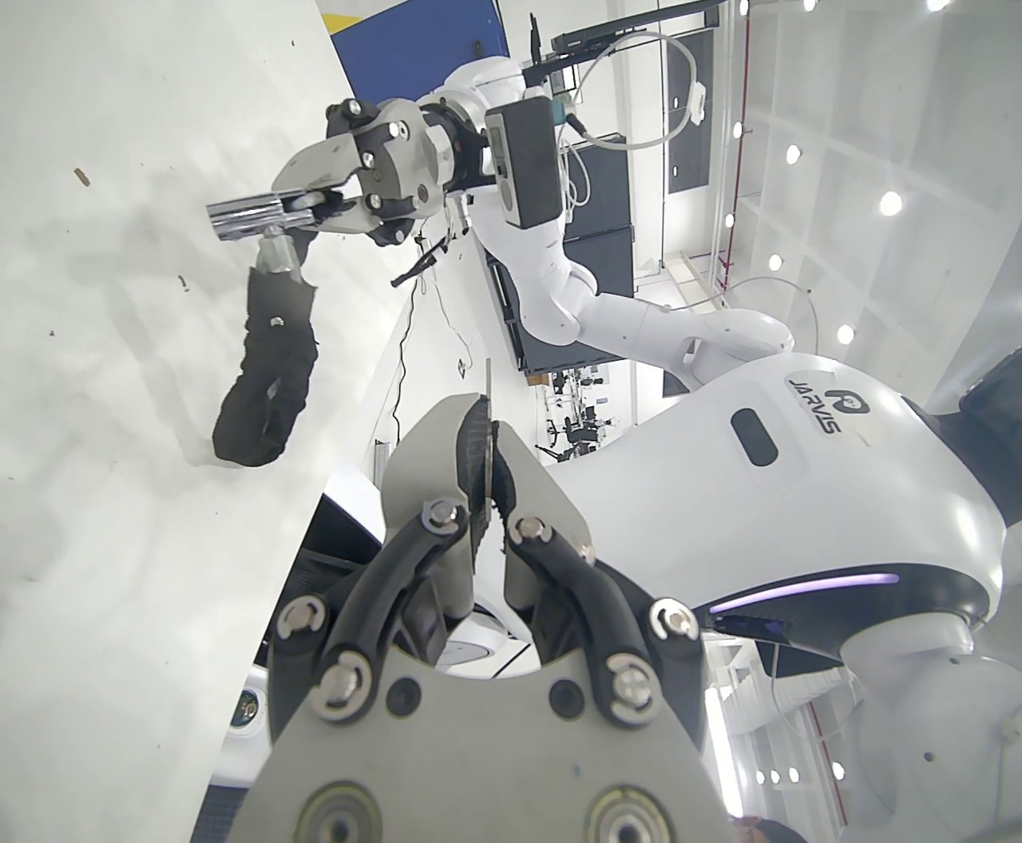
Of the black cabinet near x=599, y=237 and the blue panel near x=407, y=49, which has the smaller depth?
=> The blue panel.
